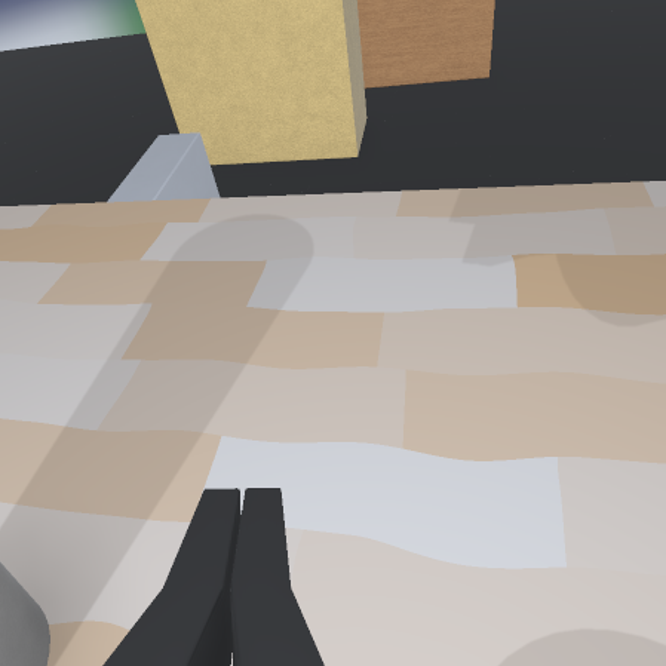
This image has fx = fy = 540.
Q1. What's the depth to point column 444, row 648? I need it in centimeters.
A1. The depth is 17 centimeters.

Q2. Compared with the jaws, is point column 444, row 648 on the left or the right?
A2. Pretty sure it's right.

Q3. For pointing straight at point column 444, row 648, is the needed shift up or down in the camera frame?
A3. Down, toward point column 444, row 648.

